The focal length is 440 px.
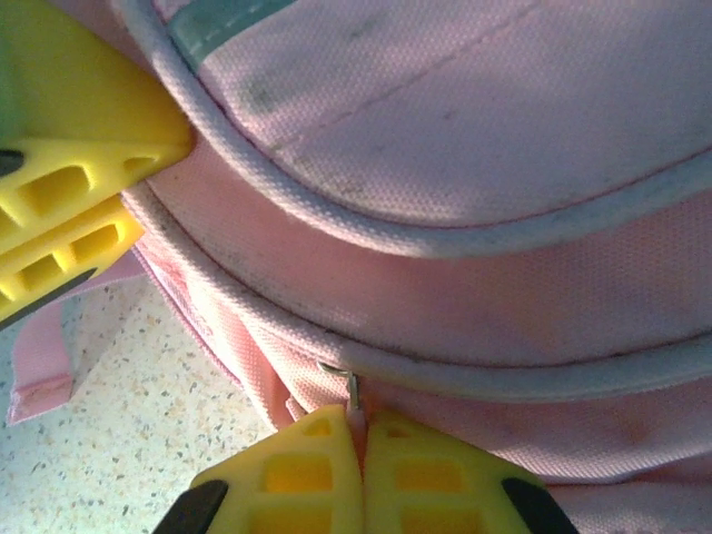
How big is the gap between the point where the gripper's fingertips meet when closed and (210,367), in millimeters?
114

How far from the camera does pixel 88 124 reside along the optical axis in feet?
0.22

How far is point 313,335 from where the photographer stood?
7.9cm

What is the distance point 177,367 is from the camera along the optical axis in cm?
18.9

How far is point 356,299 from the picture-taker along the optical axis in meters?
0.08

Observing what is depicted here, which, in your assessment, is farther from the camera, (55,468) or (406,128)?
(55,468)

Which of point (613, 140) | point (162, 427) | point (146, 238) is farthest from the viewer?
point (162, 427)

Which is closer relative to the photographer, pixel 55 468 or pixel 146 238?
pixel 146 238

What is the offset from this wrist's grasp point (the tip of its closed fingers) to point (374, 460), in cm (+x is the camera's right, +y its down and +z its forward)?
(0.1, -0.5, -2.4)

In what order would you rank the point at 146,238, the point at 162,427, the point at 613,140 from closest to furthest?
the point at 613,140
the point at 146,238
the point at 162,427

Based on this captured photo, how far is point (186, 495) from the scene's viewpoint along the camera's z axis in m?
0.06

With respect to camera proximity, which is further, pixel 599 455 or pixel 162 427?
pixel 162 427

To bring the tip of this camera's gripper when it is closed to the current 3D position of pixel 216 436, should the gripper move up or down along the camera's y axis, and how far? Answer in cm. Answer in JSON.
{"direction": "down", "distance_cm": 3.6}

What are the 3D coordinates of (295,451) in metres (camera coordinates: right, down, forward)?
(-0.010, 0.030, 0.072)

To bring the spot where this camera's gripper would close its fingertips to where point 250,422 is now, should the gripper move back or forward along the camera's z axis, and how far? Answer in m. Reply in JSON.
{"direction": "forward", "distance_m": 0.090}

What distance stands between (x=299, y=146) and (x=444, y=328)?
40mm

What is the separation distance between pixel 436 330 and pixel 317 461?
0.097 ft

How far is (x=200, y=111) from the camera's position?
0.07 meters

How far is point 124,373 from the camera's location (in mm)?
193

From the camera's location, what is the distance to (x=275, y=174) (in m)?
0.07

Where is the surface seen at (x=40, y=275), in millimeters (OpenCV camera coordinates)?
(-64, 1, 87)

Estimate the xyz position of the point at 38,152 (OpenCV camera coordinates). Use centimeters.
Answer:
(-4.5, -1.7, 6.1)

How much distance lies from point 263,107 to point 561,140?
0.05 meters

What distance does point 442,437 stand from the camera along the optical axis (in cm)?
7.6

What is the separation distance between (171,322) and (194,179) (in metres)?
0.13
